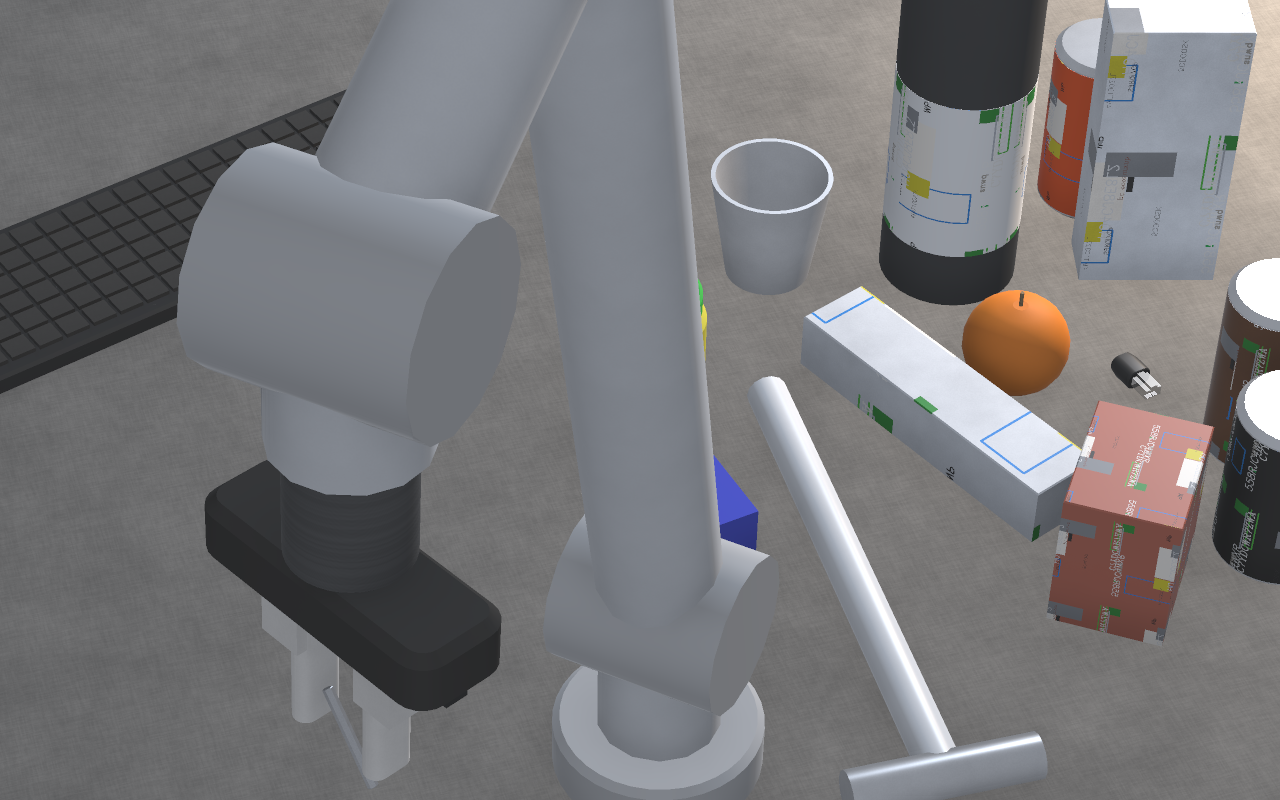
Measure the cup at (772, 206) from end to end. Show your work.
True size ≈ 10.0 cm
Opposite edges: (772, 139), (772, 294)
Size in the image = 294 - 139 = 155 px
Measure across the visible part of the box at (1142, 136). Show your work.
True size ≈ 9.3 cm
Opposite edges: (1087, 129), (1235, 150)
Size in the image = √((1235 - 1087)² + (150 - 129)²) = 149 px
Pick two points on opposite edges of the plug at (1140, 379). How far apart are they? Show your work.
True size ≈ 3.6 cm
Opposite edges: (1115, 357), (1157, 394)
Size in the image = √((1157 - 1115)² + (394 - 357)²) = 56 px
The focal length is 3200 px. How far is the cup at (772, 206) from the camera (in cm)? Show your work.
Depth = focal length · true size / size in the image = 3200 · 10.0 / 155 = 206.5 cm
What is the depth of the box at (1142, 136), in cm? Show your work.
Depth = focal length · true size / size in the image = 3200 · 9.3 / 149 = 199.7 cm
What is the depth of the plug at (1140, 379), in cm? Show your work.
Depth = focal length · true size / size in the image = 3200 · 3.6 / 56 = 205.7 cm
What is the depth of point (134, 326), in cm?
200.1
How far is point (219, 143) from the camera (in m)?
2.135
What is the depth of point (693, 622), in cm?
162.4
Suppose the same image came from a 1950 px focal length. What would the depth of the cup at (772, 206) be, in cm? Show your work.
Depth = focal length · true size / size in the image = 1950 · 10.0 / 155 = 125.8 cm
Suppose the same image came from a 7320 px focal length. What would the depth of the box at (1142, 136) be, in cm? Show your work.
Depth = focal length · true size / size in the image = 7320 · 9.3 / 149 = 456.9 cm
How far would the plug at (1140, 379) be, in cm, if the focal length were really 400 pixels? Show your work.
Depth = focal length · true size / size in the image = 400 · 3.6 / 56 = 25.7 cm
